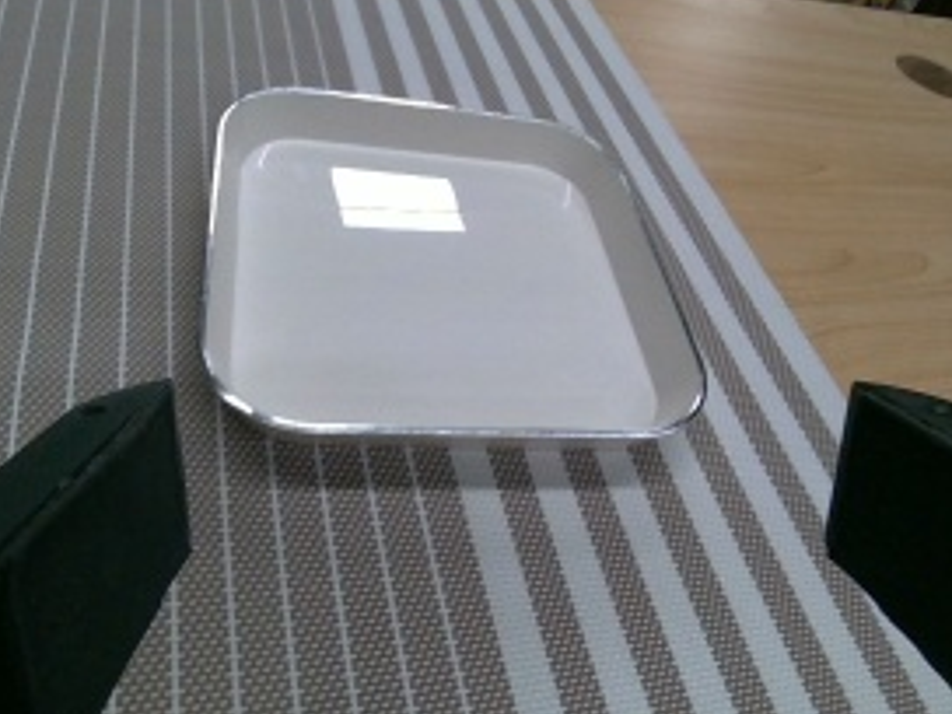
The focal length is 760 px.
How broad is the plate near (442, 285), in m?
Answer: 0.156m
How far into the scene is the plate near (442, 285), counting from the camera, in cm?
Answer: 25.7cm
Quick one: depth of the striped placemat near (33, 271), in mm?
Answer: 226mm
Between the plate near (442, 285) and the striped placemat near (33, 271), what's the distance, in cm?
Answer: 12.7cm
